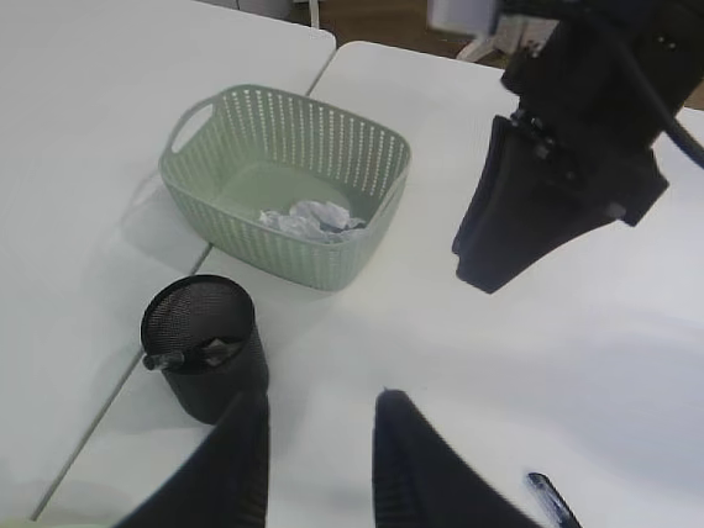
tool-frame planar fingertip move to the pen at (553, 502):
right by 17.5 cm and down by 24.4 cm
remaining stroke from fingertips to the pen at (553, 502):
25.9 cm
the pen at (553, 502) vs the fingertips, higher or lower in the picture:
lower
